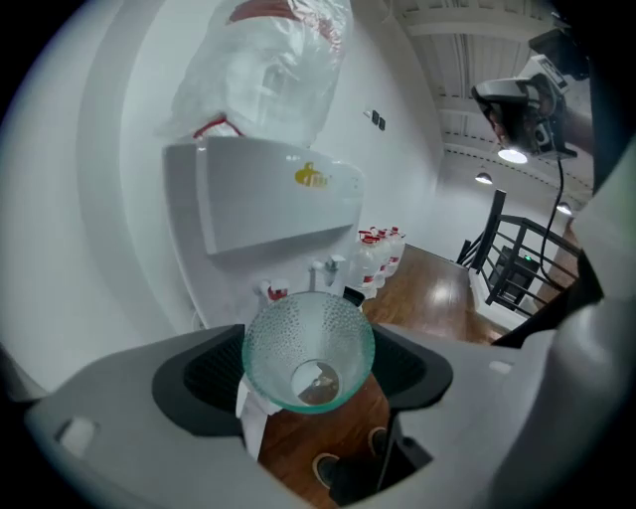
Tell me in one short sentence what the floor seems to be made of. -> The floor seems to be made of brown wood.
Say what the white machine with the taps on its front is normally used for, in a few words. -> Dispensing drinking water.
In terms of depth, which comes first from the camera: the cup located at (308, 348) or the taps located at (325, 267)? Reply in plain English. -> Of the two, the cup located at (308, 348) and the taps located at (325, 267), the one nearest the camera is the cup.
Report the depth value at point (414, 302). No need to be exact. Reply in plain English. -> The photo places point (414, 302) at a depth of 130cm.
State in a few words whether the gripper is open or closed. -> Partly open, closed around an object.
